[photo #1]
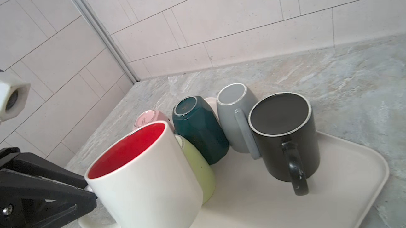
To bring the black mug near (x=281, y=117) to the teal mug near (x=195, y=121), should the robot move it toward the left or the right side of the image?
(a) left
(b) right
a

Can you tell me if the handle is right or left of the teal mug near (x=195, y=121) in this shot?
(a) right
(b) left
a

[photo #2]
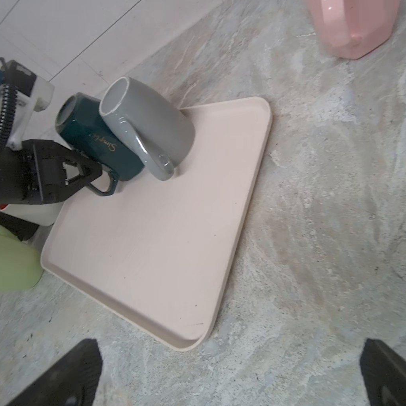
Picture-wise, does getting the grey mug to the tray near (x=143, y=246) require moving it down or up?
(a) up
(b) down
b

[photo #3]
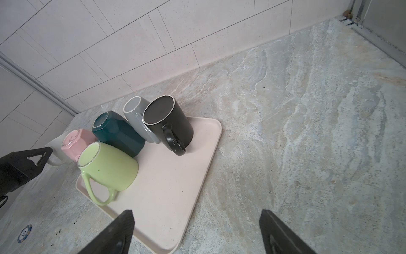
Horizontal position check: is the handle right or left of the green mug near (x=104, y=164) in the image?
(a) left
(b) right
b

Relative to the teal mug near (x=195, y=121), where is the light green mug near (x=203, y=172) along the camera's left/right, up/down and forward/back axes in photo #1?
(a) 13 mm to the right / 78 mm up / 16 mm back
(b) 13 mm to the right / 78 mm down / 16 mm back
b

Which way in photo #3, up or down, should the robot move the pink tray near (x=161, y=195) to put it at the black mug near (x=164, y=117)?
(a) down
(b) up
b

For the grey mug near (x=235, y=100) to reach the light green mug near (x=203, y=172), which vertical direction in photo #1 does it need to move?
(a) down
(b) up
a

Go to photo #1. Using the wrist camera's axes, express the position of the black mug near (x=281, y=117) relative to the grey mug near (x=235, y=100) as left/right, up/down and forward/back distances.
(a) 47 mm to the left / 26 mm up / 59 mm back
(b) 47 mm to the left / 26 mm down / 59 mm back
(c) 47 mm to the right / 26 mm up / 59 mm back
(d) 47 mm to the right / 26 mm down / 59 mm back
d

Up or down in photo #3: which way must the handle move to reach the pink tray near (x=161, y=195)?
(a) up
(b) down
b

